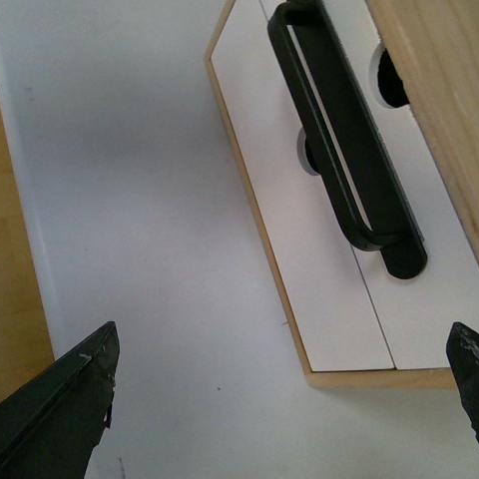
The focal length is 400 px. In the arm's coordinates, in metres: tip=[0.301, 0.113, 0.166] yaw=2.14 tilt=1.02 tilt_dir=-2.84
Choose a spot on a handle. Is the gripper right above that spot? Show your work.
Handle: at (336, 120)
Where the gripper would land: (123, 394)
Gap right in the image ≈ 0.073 m
Gap up in the image ≈ 0.144 m
Image right, in the arm's axes = (cos(yaw), sin(yaw)) = (cos(2.14), sin(2.14)) = (-0.539, 0.842)
Image up, in the arm's axes = (-sin(yaw), cos(yaw)) = (-0.842, -0.539)
Move = gap right · image right + gap up · image up = 0.073 · (-0.539, 0.842) + 0.144 · (-0.842, -0.539) = (-0.161, -0.016) m
New position = tip + move = (0.301, 0.113) + (-0.161, -0.016) = (0.140, 0.097) m
Distance to move = √((-0.161)² + (-0.016)²) = 0.162 m
Lined up (within 0.02 m)? 0.162 ≥ 0.02, so no
